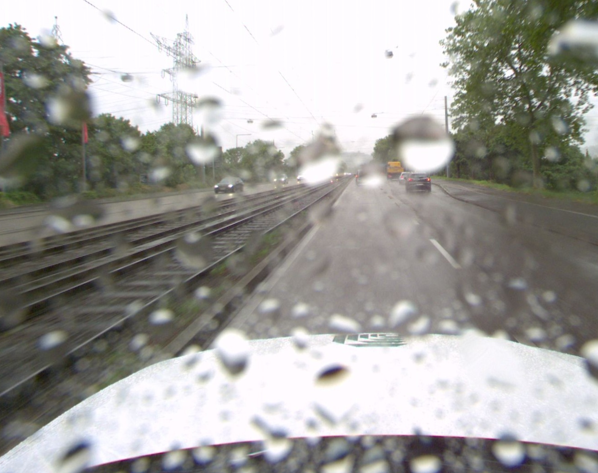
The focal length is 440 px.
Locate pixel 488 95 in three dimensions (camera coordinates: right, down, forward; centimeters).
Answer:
(939, -675, 2006)

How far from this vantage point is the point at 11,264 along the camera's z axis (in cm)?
1008

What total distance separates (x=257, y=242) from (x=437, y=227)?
5350 millimetres

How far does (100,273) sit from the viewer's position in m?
8.48

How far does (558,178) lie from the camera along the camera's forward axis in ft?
125

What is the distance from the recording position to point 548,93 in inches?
804

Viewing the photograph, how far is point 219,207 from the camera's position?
24813 millimetres

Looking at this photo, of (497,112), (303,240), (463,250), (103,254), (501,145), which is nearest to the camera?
(463,250)

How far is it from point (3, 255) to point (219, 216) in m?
10.5

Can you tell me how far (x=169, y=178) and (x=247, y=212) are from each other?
33.2 m

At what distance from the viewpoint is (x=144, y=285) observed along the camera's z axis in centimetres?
795

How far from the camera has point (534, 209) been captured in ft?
48.1

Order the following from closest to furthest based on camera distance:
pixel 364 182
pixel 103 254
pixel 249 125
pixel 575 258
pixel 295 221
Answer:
pixel 575 258 → pixel 103 254 → pixel 295 221 → pixel 364 182 → pixel 249 125

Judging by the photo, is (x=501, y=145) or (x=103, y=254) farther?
(x=501, y=145)

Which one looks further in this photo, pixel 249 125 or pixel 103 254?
pixel 249 125

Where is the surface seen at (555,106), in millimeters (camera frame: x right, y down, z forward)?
(11567, -5661, 17968)

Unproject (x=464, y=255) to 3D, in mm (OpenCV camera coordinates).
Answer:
(3141, 369, 8112)

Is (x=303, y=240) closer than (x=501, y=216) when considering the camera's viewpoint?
Yes

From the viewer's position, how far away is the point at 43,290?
7.28 m

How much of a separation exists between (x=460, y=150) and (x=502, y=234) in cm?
3525

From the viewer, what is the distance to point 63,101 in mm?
40064

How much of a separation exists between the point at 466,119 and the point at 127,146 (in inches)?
1538

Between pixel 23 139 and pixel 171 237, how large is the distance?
101 feet
